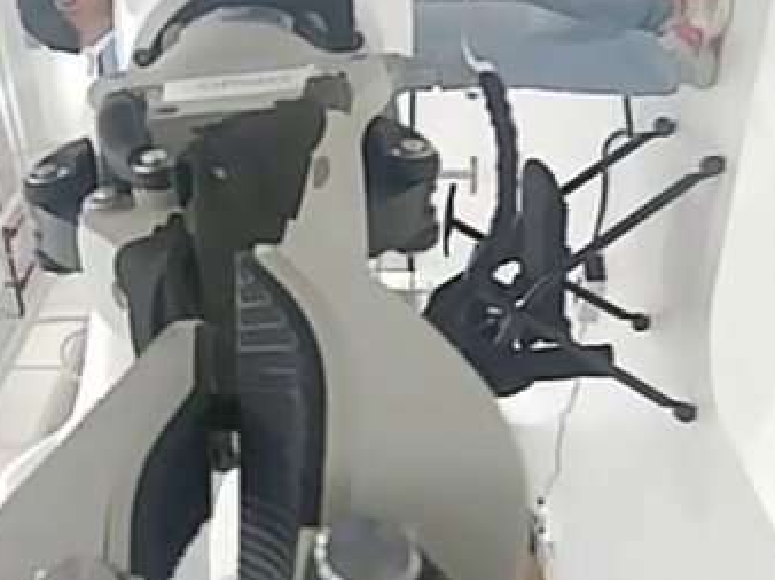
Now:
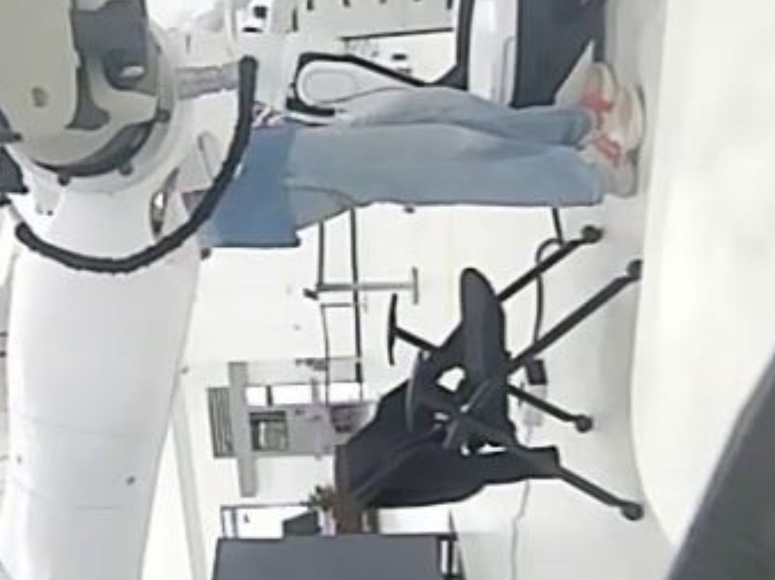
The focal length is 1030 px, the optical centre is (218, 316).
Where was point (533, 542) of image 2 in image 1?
[579, 436]
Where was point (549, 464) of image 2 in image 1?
[602, 362]
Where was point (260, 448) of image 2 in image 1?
hidden
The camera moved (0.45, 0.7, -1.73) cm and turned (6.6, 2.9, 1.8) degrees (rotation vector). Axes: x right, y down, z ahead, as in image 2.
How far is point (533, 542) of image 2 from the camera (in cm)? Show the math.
In image 1: (579, 436)
Lens distortion: small
With the camera's turn undone = (579, 436) rotated by (-6.6, -2.9, -1.8) degrees = (533, 545)
Disparity in y = 545 - 542 = 3 px, too small to triangulate
Depth by eye: about 374.5 cm
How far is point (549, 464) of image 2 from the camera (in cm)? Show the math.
In image 1: (602, 362)
Lens distortion: small
With the camera's turn undone = (602, 362) rotated by (-6.6, -2.9, -1.8) degrees = (551, 469)
Disparity in y = 469 - 464 = 5 px, too small to triangulate
Depth by eye: about 265.8 cm
